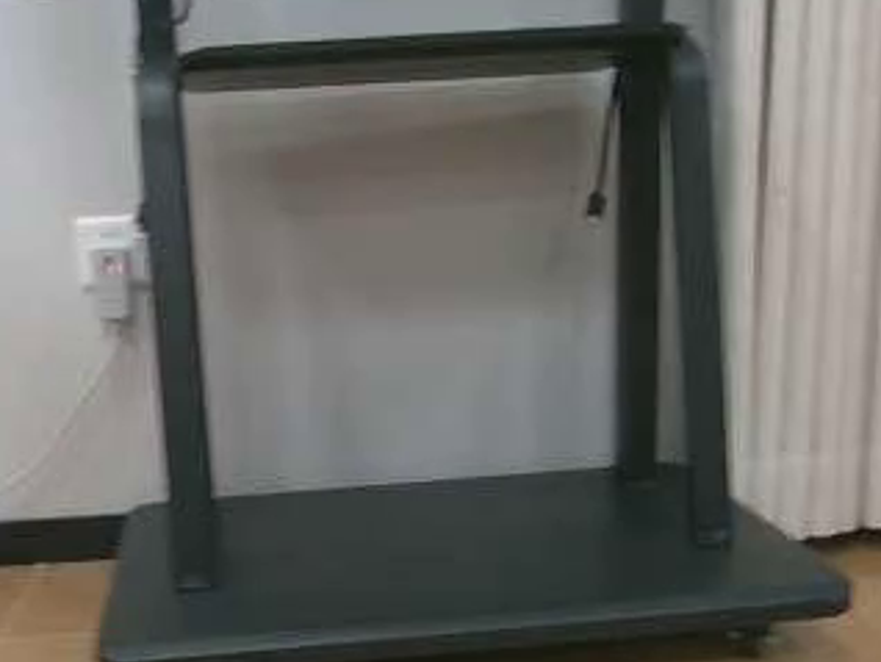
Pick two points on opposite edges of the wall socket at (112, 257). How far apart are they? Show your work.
Actual span ~ 12.4 cm
Opposite edges: (112, 217), (112, 319)
Apparent span = 319 - 217 = 102 px
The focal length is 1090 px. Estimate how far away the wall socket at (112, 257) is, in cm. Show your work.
Depth = focal length * actual span / apparent span = 1090 * 12.4 / 102 = 132.5 cm
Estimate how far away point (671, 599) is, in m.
0.99
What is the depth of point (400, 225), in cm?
131.8
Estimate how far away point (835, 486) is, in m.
1.25
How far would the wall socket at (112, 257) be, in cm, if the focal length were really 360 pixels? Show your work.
Depth = focal length * actual span / apparent span = 360 * 12.4 / 102 = 43.8 cm
